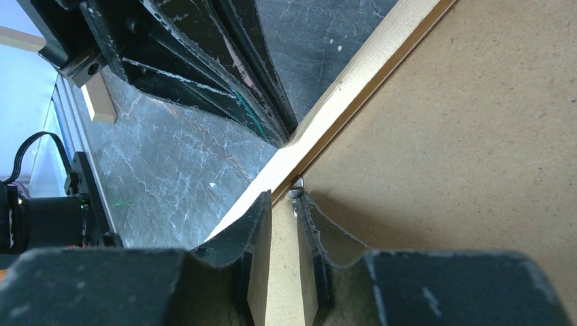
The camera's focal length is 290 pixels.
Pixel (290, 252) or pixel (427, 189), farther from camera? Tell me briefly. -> Pixel (290, 252).
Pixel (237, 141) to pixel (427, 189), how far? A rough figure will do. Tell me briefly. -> Roughly 0.13 metres in a straight line.
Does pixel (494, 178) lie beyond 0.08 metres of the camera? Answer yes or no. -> Yes
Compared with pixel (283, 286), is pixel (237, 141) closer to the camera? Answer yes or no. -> No
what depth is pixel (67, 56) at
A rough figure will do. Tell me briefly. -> 0.11 metres or so.
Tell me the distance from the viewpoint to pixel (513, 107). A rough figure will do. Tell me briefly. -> I'd say 0.10 metres.
